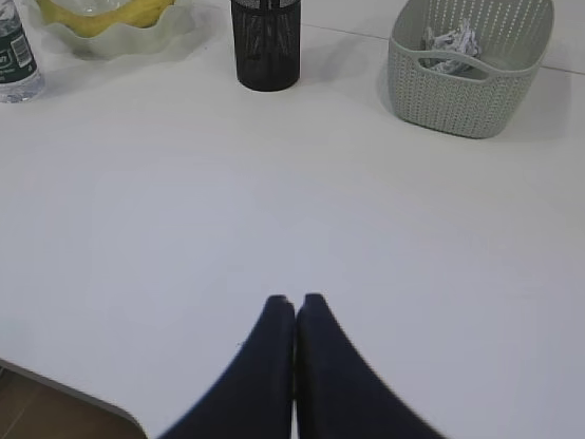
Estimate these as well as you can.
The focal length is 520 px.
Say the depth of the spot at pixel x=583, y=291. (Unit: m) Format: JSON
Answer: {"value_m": 0.417}
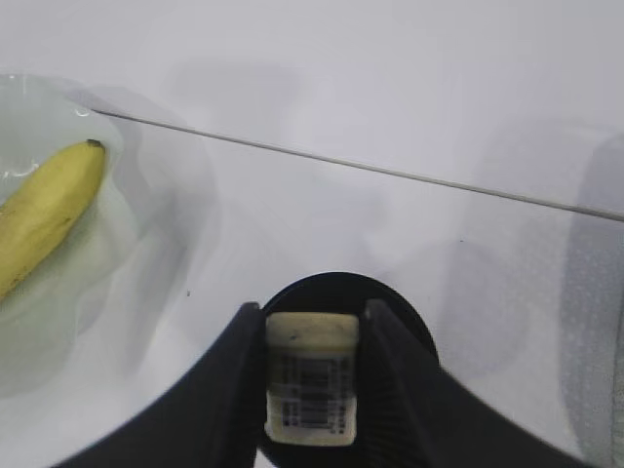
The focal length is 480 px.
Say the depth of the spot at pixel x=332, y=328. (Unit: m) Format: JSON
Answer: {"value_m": 0.115}
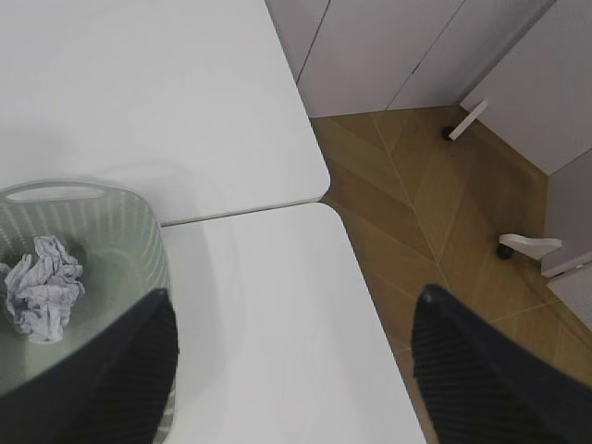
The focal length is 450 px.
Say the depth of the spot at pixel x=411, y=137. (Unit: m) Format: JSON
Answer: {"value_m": 1.552}
